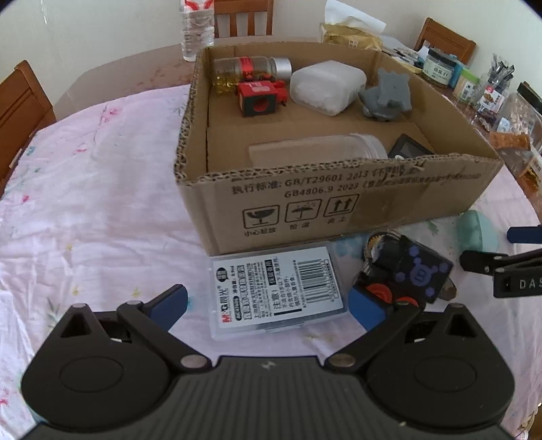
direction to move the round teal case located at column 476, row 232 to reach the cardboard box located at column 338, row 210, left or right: left
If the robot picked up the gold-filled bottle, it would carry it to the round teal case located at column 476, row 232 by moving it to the right in the frame.
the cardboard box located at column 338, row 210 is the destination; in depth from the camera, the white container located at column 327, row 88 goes closer
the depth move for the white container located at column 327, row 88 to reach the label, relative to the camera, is closer
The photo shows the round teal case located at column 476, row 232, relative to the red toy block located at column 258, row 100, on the right.
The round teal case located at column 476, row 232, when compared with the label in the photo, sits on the right.
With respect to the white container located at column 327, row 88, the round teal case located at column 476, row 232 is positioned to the right in the frame.
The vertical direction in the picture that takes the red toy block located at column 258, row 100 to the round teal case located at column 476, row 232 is down.
